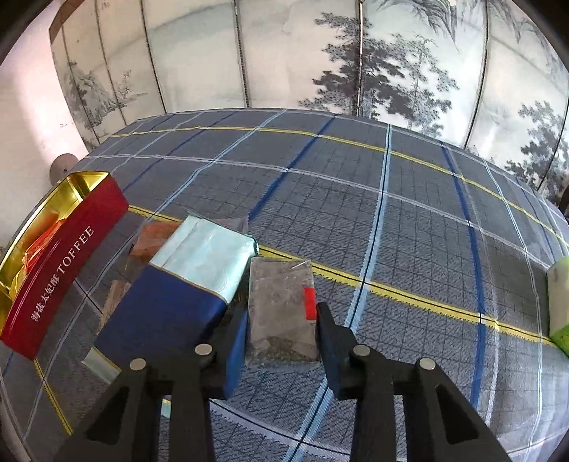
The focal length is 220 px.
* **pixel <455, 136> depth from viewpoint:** 64.8 cm.
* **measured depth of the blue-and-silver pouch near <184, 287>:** 10.3 cm.
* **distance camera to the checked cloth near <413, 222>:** 17.8 cm.
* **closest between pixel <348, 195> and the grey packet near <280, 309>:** The grey packet near <280, 309>.
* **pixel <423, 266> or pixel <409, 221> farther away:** Pixel <409, 221>.
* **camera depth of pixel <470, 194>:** 20.9 cm.
